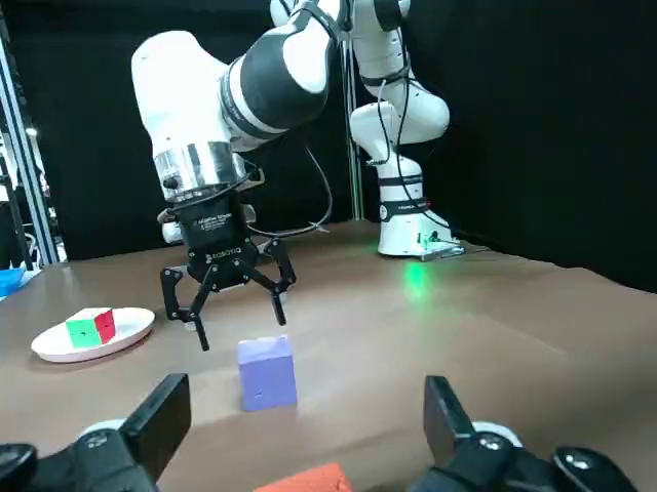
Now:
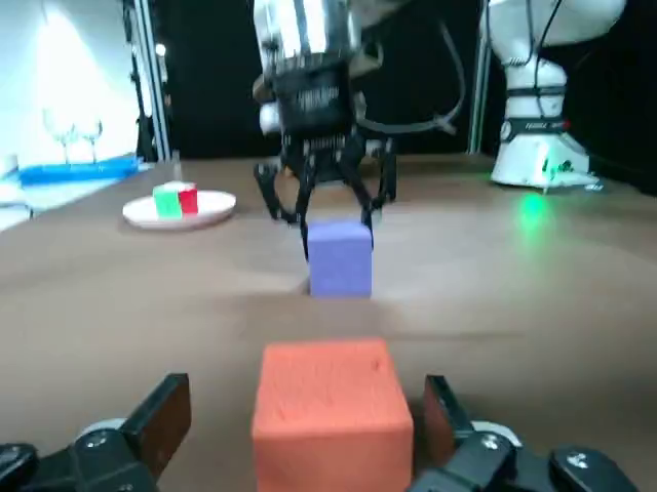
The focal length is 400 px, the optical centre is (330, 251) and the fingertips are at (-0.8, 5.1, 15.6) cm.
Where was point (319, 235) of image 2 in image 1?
[248, 358]
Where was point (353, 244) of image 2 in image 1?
[277, 363]
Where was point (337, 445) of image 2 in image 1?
out of view
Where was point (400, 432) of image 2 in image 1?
out of view
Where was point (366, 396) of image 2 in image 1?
out of view
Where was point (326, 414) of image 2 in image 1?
out of view
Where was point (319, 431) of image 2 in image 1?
out of view
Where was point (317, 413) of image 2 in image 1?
out of view
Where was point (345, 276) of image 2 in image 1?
[273, 390]
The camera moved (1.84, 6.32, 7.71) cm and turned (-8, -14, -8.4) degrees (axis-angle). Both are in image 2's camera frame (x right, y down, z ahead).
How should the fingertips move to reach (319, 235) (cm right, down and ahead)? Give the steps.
In image 1: (248, 358)
Lens distortion: small
Corrected for the turn = (248, 358) rotated by (8, 14, 8.4) degrees = (337, 293)
Parallax in y = 293 - 235 = 58 px
Pixels from centre = 293 - 251 = 42 px
Depth = (focal length * move down - pixels from centre * move ahead) / parallax = (400 * 6.32 - 42 * 7.71) / 58 = (2528 - 323.82) / 58 = 2204.18 / 58 = 38.0 cm
Right of the camera = (x - centre x) * depth / focal length = (319 - 330) * 38.0 / 400 = -1.0 cm
Down from the camera = (y - centre y) * depth / focal length = (235 - 251) * 38.0 / 400 = -1.5 cm
Offset = (right, down, depth) - fingertips = (-1.0, -1.5, 38.0) - (-0.8, 5.1, 15.6) = (-0.2, -6.6, 22.4) cm
If I closed now, would that point be between the fingertips? no
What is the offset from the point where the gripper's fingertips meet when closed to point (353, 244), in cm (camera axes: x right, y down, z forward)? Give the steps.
In image 1: (277, 363)
Lens distortion: small
Corrected for the turn = (277, 363) rotated by (8, 14, 8.4) degrees = (364, 303)
Parallax in y = 303 - 244 = 59 px
Pixels from centre = 303 - 251 = 52 px
Depth = (focal length * move down - pixels from centre * move ahead) / parallax = (400 * 6.32 - 52 * 7.71) / 59 = (2528 - 400.92) / 59 = 2127.08 / 59 = 36.1 cm
Right of the camera = (x - centre x) * depth / focal length = (353 - 330) * 36.1 / 400 = 2.1 cm
Down from the camera = (y - centre y) * depth / focal length = (244 - 251) * 36.1 / 400 = -0.6 cm
Offset = (right, down, depth) - fingertips = (2.1, -0.6, 36.1) - (-0.8, 5.1, 15.6) = (2.9, -5.7, 20.5) cm
If I closed now, would that point be between the fingertips? no
